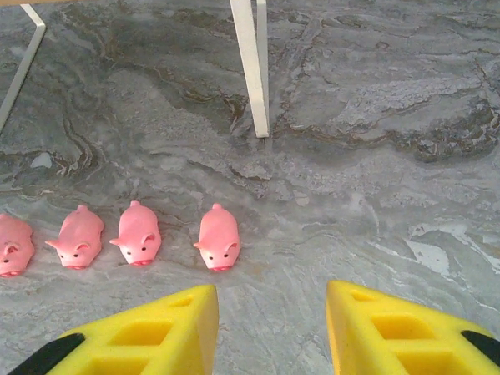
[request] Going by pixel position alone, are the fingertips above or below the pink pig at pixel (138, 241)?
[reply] The fingertips appear below the pink pig at pixel (138, 241) in the frame.
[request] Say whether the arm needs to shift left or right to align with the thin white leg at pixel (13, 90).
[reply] Confirmed: left.
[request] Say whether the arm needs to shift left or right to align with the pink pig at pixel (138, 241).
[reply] Confirmed: left.
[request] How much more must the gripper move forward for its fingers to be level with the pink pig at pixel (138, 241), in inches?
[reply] 5.2 inches from the fingertips.
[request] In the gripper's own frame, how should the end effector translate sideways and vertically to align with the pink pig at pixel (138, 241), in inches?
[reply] It's 3.9 inches left and 3.1 inches down.
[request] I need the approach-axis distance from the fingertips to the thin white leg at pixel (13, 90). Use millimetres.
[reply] Approx. 303 millimetres.
